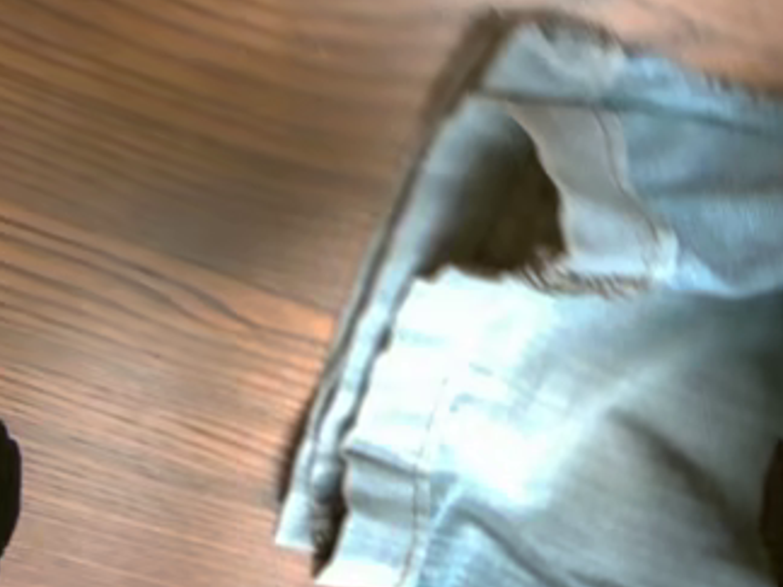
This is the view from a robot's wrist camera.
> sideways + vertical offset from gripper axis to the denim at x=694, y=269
Right: 9.8 cm; down: 6.4 cm.
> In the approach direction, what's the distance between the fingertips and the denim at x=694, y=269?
Around 14.5 cm.
